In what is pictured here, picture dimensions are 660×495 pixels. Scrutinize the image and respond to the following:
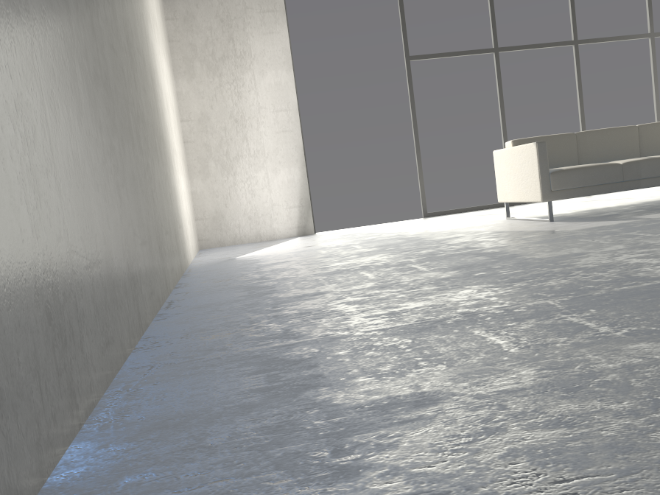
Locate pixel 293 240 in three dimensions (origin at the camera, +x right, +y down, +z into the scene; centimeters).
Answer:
(-35, -7, 633)

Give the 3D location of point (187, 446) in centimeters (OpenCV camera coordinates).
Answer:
(-26, 36, 118)

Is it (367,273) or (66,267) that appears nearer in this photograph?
(66,267)

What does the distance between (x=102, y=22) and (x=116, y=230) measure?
857 mm

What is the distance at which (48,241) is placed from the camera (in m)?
1.33

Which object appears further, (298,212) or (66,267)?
(298,212)

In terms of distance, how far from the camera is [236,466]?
3.49 feet

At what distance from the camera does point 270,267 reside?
163 inches

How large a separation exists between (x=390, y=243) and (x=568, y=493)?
3.87 meters

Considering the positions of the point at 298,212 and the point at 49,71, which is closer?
the point at 49,71

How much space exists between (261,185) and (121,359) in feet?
16.3

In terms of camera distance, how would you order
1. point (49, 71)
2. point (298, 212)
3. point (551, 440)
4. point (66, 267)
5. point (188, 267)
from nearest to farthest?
point (551, 440)
point (66, 267)
point (49, 71)
point (188, 267)
point (298, 212)

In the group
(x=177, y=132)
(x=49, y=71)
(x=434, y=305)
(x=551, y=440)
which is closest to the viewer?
(x=551, y=440)

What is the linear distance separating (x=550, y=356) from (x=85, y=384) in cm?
103

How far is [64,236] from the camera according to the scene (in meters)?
1.46

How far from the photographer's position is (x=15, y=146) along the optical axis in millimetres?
1212

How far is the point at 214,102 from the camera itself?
21.8ft

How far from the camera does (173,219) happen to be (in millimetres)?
4241

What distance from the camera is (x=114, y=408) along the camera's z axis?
1.48 m

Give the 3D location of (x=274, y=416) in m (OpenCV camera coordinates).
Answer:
(-0.11, 0.33, 1.28)

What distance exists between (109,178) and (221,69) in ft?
15.7

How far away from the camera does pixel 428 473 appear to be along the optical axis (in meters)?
0.94

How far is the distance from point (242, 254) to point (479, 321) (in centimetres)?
374
